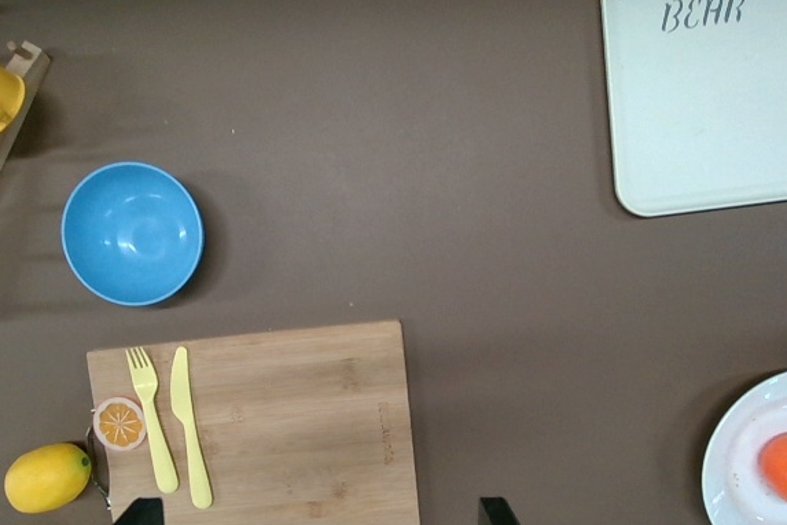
Is the orange at pixel (x=118, y=422) more than 8.5 cm wide from edge to edge?

No

The cutting board at pixel (x=301, y=408) stays put; if you carried the orange at pixel (x=118, y=422) there, would you move it right or left across the image?

Right

On the image's horizontal axis, does the plate at pixel (x=750, y=516) fall left or right of the orange at pixel (x=118, y=422)?

Right

Should the plate at pixel (x=750, y=516) go down or up in the frame in order to reach the cutting board at pixel (x=301, y=408)?

Up

